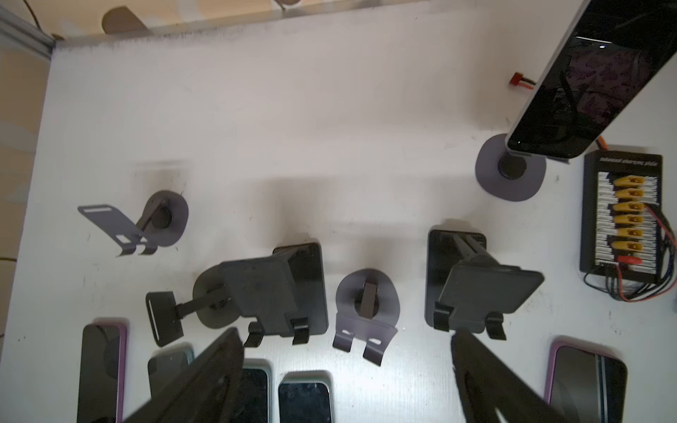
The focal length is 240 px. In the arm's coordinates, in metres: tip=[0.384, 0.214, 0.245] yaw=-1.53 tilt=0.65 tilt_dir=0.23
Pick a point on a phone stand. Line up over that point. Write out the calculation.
Phone stand: pixel (367, 303)
Going straight down, the gripper lands at: (370, 275)
Gap right in the picture ≈ -0.002 m
Gap up in the picture ≈ -0.028 m
Picture right, in the arm's axes = (cos(yaw), sin(yaw)) = (cos(-1.53), sin(-1.53)) = (0.041, -0.999)
Picture up, in the arm's axes = (-sin(yaw), cos(yaw)) = (0.999, 0.041)
Move = gap right * picture right + gap up * picture up = -0.002 * (0.041, -0.999) + (-0.028) * (0.999, 0.041) = (-0.028, 0.001) m
Goal = tip + move = (0.384, 0.214) + (-0.028, 0.001) = (0.356, 0.215) m
Length of the move = sqrt((-0.028)^2 + 0.001^2) = 0.028 m
Lined up before the move (within 0.02 m)? 0.028 >= 0.02, so no
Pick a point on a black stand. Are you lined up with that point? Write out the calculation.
Black stand: pixel (476, 289)
Going straight down, the gripper lands at: (370, 275)
Gap right in the picture ≈ 0.097 m
Gap up in the picture ≈ -0.001 m
Picture right, in the arm's axes = (cos(yaw), sin(yaw)) = (cos(-1.53), sin(-1.53)) = (0.041, -0.999)
Picture up, in the arm's axes = (-sin(yaw), cos(yaw)) = (0.999, 0.041)
Move = gap right * picture right + gap up * picture up = 0.097 * (0.041, -0.999) + (-0.001) * (0.999, 0.041) = (0.003, -0.097) m
Goal = tip + move = (0.384, 0.214) + (0.003, -0.097) = (0.387, 0.117) m
Length of the move = sqrt(0.003^2 + (-0.097)^2) = 0.097 m
Lined up (within 0.02 m)? 0.097 >= 0.02, so no
